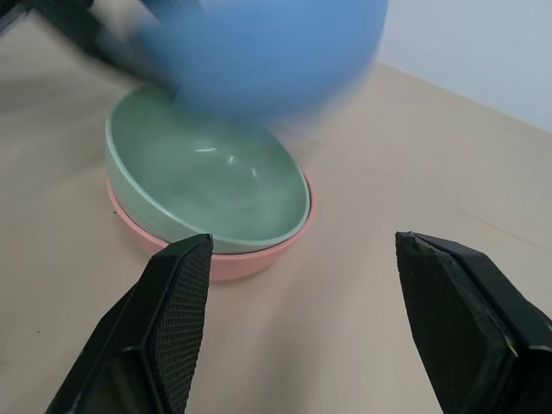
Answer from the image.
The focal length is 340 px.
Input: I'd like the distance from the camera to the spot at column 456, row 301. Give it in inches. Number only.
Output: 2.6
Input: Which is further into the scene, the spot at column 188, row 360 or the pink bowl @ column 234, row 263? If something is missing from the image, reply "unknown".
Output: pink bowl @ column 234, row 263
Input: Looking at this photo, would you say the green bowl @ column 208, row 181 is nearer to the camera than the spot at column 115, row 159? If something is missing from the image, reply "unknown".
Output: nope
